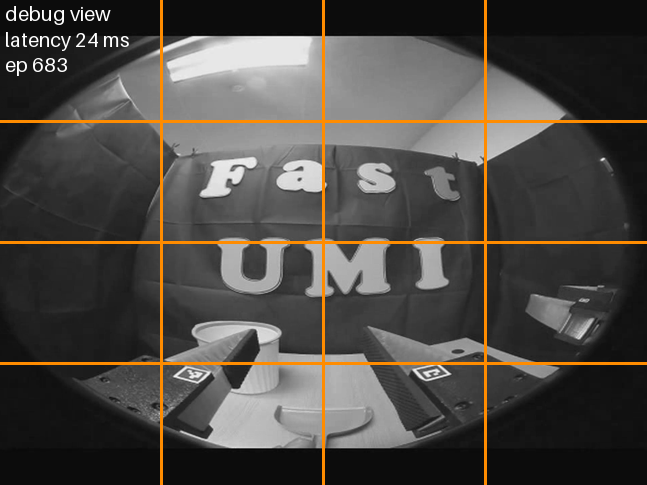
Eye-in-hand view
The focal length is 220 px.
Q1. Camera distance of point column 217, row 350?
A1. 92 millimetres.

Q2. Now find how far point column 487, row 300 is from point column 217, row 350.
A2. 918 millimetres.

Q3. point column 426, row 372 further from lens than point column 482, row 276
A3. No.

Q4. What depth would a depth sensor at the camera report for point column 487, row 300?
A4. 633 millimetres.

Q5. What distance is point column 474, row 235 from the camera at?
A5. 687 millimetres.

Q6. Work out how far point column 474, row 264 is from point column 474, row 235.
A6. 127 millimetres.

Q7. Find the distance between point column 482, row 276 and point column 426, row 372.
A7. 837 millimetres.

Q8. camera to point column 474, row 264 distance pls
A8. 670 millimetres.

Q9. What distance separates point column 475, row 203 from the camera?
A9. 706 millimetres.

